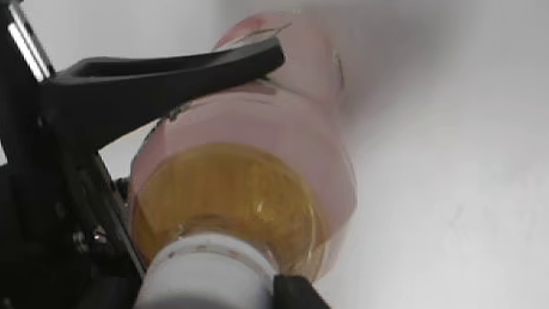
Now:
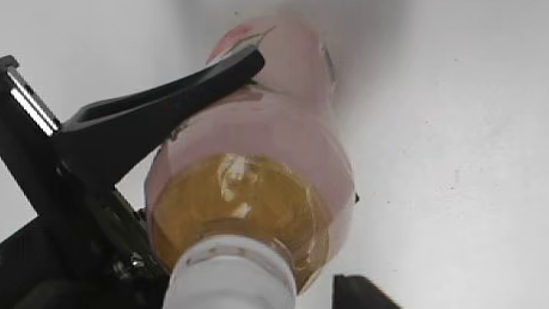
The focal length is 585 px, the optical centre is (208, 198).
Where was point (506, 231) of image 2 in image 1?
[502, 281]
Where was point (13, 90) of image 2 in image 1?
[11, 25]
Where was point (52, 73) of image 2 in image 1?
[77, 34]
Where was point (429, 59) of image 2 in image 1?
[455, 85]
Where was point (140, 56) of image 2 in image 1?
[165, 32]
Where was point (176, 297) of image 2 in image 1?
moved
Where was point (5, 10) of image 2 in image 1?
out of view
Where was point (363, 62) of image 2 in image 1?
[386, 76]
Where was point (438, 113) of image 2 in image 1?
[453, 143]
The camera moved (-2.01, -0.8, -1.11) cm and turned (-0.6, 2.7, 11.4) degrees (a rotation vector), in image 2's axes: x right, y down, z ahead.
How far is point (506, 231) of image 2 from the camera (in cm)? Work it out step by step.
In image 1: (502, 281)
Lens distortion: small
Without the rotation = (502, 281) rotated by (0.6, -2.7, -11.4) degrees = (478, 217)
Parallax in x = 478 − 506 = -28 px
Pixels from centre = 478 − 208 = 270 px
Depth = (focal length × move right − pixels from centre × move ahead) ÷ parallax = (585 × (-2.01) − 270 × (-1.11)) ÷ (-28) = (-1175.85 − (-299.7)) ÷ (-28) = -876.15 ÷ (-28) = 31.3 cm
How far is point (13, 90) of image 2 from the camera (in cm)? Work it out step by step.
In image 1: (11, 25)
Lens distortion: small
Without the rotation = (11, 25) rotated by (0.6, -2.7, -11.4) degrees = (-52, 61)
Parallax in x = -52 − 13 = -65 px
Pixels from centre = -52 − 208 = -260 px
Depth = (focal length × move right − pixels from centre × move ahead) ÷ parallax = (585 × (-2.01) − (-260) × (-1.11)) ÷ (-65) = (-1175.85 − 288.6) ÷ (-65) = -1464.45 ÷ (-65) = 22.5 cm
